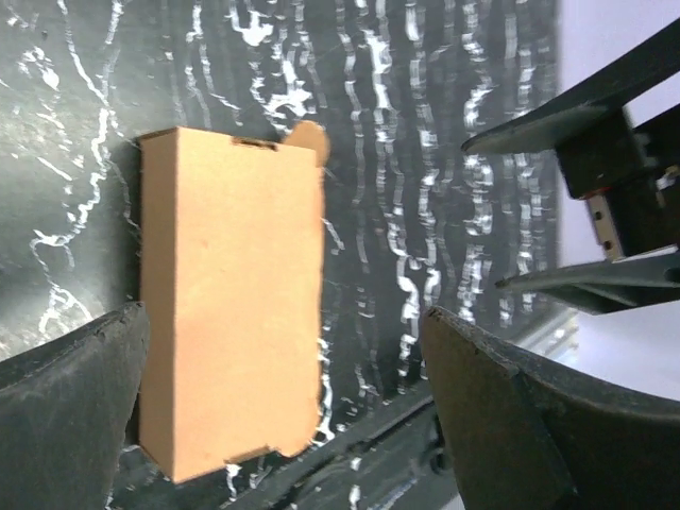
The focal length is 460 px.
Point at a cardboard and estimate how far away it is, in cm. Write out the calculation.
Pixel: (231, 188)
Edges: (231, 461), (232, 137)
Apparent size = √((232 - 231)² + (461 - 137)²) = 324 px
Real size ≈ 17.7 cm
Depth = focal length · real size / apparent size = 460 · 17.7 / 324 = 25.1 cm
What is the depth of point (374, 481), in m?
0.434
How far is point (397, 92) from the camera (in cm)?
40.7
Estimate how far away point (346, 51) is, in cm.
36.2
